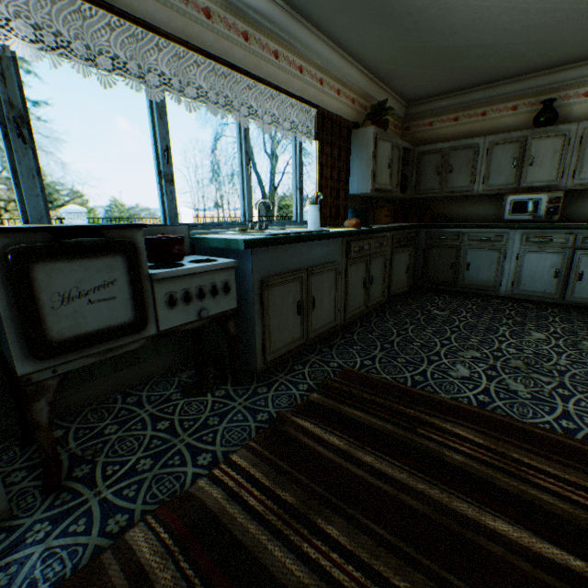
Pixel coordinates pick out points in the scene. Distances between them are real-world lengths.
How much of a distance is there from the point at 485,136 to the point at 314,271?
429 centimetres

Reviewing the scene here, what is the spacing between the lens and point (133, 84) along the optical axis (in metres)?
55.2

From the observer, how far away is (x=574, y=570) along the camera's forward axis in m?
1.02

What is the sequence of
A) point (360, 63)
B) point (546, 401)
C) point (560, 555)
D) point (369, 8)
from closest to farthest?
point (560, 555) < point (546, 401) < point (369, 8) < point (360, 63)

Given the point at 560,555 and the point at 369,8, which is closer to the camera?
the point at 560,555

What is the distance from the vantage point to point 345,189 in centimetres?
413

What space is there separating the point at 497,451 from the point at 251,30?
3714 mm

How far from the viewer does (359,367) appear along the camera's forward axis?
8.30ft

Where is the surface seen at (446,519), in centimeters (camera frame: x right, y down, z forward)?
(64, 94, 122)

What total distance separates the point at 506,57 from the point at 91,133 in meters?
71.0

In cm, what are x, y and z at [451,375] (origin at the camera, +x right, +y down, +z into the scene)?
(128, 66, 239)

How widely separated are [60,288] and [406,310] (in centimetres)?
380

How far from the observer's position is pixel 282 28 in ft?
9.46

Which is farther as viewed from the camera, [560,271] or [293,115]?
[560,271]

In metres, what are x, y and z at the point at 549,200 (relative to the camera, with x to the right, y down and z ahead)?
(3.58, -1.31, 4.12)

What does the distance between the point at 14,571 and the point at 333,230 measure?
309 centimetres

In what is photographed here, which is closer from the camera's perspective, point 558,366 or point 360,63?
point 558,366

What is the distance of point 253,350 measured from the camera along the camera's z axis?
2326 mm

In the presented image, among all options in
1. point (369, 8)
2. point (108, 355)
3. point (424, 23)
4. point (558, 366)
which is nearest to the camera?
point (108, 355)

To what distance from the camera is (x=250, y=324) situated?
2.28 meters

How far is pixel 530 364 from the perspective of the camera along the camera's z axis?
2549 mm

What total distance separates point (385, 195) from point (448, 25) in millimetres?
1984

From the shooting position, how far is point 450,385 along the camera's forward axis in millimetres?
2250
